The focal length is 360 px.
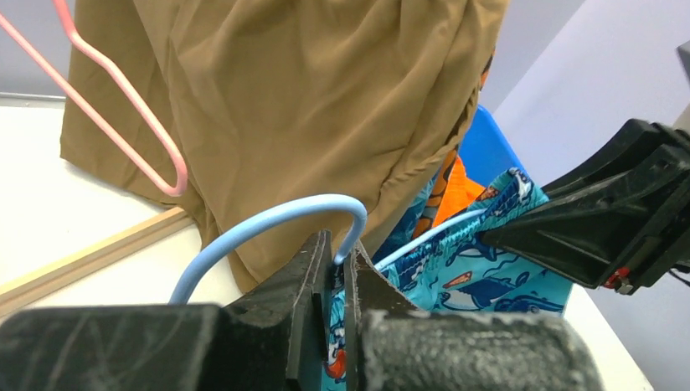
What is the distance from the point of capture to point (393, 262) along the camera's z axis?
8.82 inches

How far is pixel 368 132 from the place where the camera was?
0.753 feet

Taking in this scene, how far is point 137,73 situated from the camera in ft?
1.450

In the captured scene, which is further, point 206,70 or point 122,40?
point 122,40

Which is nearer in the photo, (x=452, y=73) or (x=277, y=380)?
(x=277, y=380)

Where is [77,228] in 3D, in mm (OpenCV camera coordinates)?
(-368, 46, 500)

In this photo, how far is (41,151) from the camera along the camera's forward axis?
0.554 m

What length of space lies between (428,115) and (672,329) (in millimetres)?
776

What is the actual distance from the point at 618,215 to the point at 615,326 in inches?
27.90

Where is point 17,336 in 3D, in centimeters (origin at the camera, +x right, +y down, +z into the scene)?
(-2.9, 1.3, 3.3)

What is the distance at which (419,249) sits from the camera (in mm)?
230

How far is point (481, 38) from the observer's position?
175mm

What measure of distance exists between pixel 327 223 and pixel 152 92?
0.310 metres

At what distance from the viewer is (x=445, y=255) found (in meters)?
0.251

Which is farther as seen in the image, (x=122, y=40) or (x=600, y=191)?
(x=122, y=40)

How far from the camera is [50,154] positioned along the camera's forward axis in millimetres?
554

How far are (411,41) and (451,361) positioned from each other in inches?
7.62

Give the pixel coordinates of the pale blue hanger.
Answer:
(283, 211)
